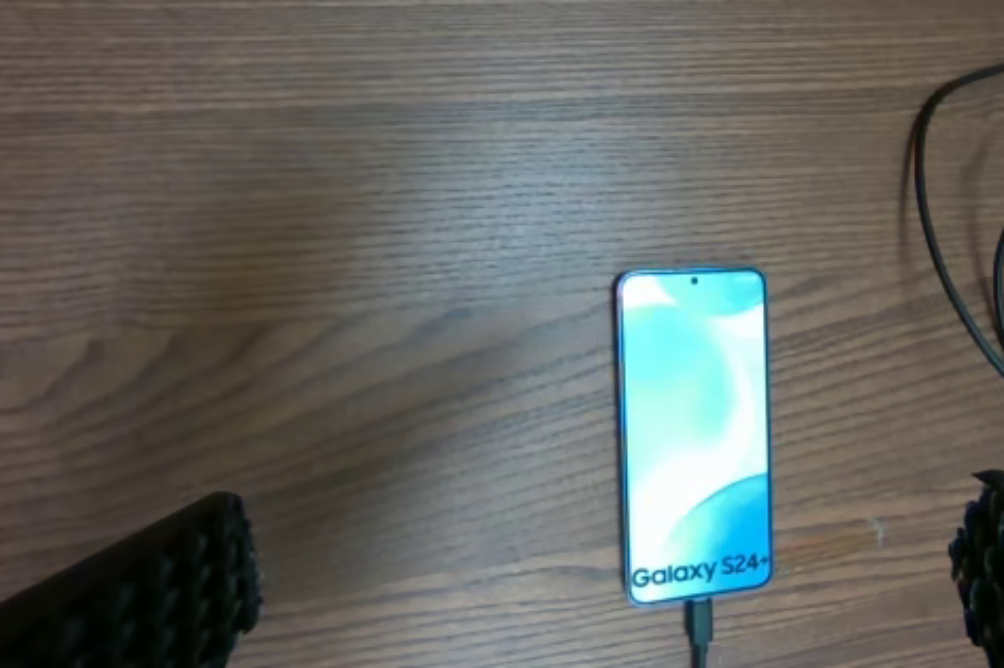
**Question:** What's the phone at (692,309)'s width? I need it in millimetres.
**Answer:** 74

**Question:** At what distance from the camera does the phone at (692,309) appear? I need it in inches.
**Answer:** 13

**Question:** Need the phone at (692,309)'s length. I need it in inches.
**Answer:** 6

